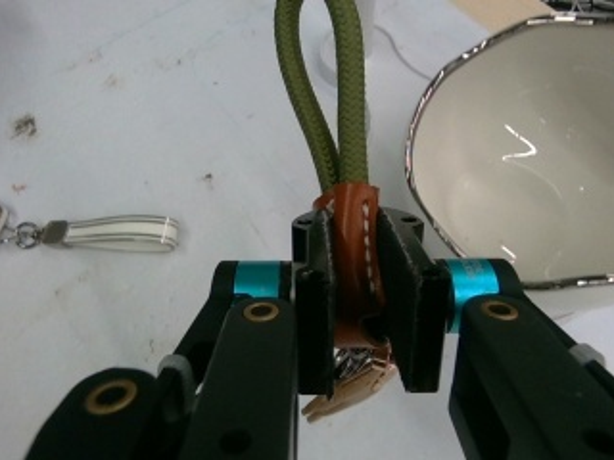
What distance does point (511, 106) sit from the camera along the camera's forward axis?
0.223 m

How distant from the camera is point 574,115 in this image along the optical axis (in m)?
0.212

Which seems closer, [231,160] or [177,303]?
[177,303]

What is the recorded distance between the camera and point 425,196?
0.200 metres

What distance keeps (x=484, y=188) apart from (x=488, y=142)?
28 millimetres

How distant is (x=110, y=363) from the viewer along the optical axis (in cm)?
23.9

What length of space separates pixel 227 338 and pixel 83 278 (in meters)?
0.236

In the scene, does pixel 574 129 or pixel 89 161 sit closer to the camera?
pixel 574 129

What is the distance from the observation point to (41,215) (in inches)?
11.16

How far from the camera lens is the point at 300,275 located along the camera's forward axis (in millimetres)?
78

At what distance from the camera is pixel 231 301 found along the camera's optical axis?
0.079 meters

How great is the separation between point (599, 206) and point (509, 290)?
0.172 metres

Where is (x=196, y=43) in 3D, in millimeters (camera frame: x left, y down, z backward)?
(91, -154, -343)

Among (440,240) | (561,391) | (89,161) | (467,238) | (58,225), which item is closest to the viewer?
(561,391)

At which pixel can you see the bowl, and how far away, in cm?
[547, 163], 23.8 cm

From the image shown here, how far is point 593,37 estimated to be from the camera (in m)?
0.182

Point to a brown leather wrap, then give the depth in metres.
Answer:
(352,250), 0.093 metres

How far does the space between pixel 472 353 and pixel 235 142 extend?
257 millimetres

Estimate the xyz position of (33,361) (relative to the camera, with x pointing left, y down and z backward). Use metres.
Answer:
(0.159, 0.076, -0.242)
